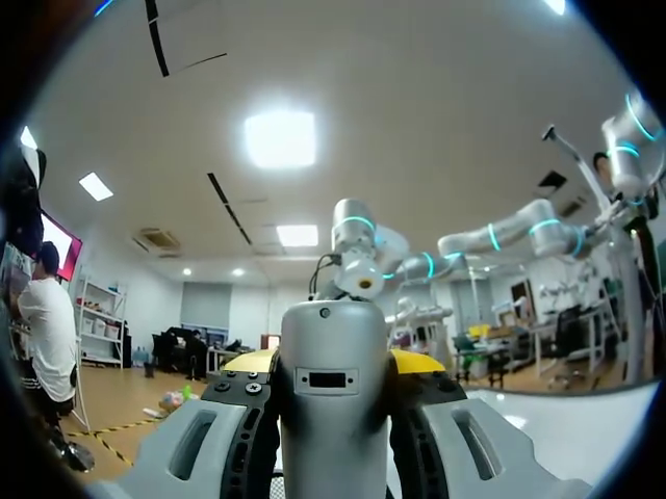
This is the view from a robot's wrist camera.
**Question:** Give me the depth of the surface at (218, 310).
**Answer:** Roughly 4.69 m from the viewpoint.

**Question:** what depth is the surface at (438, 289) at
**Answer:** Depth: 4.49 m.

**Question:** between the surface at (432, 381) and the surface at (494, 338) which is further from camera
**Answer:** It's the surface at (494, 338).

**Question:** Which one is more in the foreground, the surface at (238, 176) or the surface at (458, 306)?
**Answer:** That's the surface at (238, 176).

**Question:** So how far away from us is the surface at (476, 272) in this picture?
**Answer:** I'd estimate 4.39 m.

**Question:** How far apart, point to point, are the surface at (494, 338) and the surface at (476, 272)?
**Answer:** Best guess: 1.64 m.

